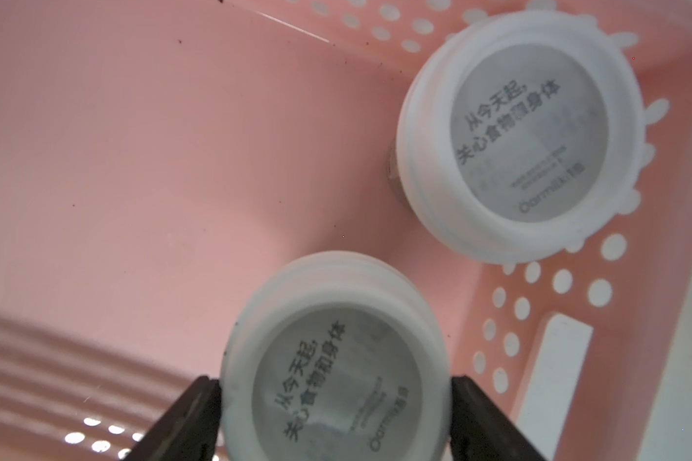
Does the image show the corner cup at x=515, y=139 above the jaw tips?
yes
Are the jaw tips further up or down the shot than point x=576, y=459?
up
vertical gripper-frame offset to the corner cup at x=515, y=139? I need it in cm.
up: 6.1 cm
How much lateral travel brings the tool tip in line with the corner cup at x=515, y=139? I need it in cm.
right: 5.6 cm
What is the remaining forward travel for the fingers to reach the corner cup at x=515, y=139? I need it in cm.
3.5 cm
